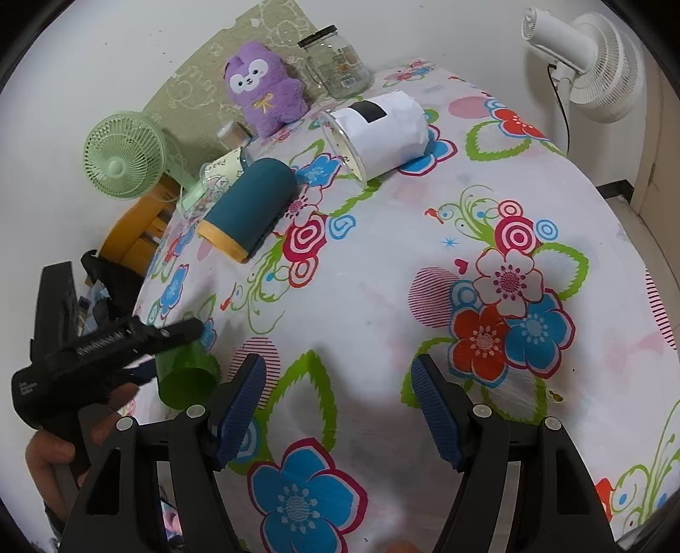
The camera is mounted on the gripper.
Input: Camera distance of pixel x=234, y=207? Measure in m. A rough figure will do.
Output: approx. 0.22 metres
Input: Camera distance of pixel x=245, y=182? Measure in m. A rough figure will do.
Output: approx. 0.23 metres
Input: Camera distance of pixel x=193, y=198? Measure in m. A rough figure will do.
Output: approx. 0.51 metres
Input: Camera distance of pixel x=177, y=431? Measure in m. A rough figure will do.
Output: approx. 0.06 metres
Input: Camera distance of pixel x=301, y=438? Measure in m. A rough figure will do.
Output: approx. 0.14 metres
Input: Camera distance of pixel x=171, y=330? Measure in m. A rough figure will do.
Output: approx. 0.16 metres
